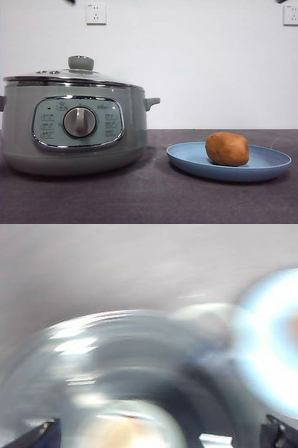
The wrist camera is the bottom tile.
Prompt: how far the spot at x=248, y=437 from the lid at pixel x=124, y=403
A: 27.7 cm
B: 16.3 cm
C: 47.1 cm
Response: B

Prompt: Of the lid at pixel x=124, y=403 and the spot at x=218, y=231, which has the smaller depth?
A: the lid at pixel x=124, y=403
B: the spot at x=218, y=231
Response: A

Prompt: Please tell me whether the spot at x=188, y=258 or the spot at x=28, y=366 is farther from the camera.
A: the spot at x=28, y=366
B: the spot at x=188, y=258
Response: B

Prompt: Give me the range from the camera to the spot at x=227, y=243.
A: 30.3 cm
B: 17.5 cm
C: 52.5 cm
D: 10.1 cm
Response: C

